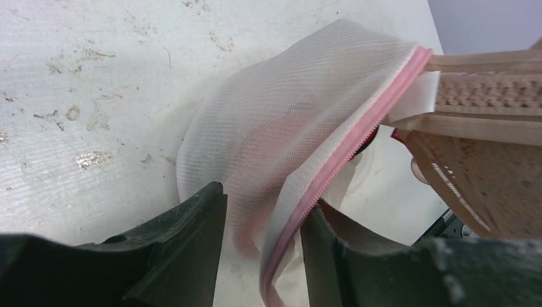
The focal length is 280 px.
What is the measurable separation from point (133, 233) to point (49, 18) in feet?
0.620

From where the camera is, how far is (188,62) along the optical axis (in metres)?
0.237

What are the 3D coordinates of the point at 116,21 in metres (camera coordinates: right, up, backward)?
(-0.117, 0.103, -0.208)

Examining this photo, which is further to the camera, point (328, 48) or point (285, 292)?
point (285, 292)

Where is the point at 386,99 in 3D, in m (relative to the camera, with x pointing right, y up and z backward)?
(0.044, 0.022, -0.105)

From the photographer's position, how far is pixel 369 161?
0.361 metres

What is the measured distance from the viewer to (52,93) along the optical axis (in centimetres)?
17.9

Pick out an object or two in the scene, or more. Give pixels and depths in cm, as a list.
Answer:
- pink zipper (345, 150): 10.4 cm

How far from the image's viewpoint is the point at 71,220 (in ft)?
0.572

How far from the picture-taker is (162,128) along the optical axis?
0.708 ft

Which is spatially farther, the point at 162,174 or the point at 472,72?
the point at 162,174

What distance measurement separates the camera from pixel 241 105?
0.534 ft

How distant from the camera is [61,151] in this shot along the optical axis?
177mm

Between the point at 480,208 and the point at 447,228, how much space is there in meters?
0.363

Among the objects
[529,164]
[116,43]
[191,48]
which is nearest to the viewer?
[529,164]

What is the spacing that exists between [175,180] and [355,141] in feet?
0.509

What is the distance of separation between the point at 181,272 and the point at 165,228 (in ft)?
0.048

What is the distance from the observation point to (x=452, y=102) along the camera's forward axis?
0.108 m
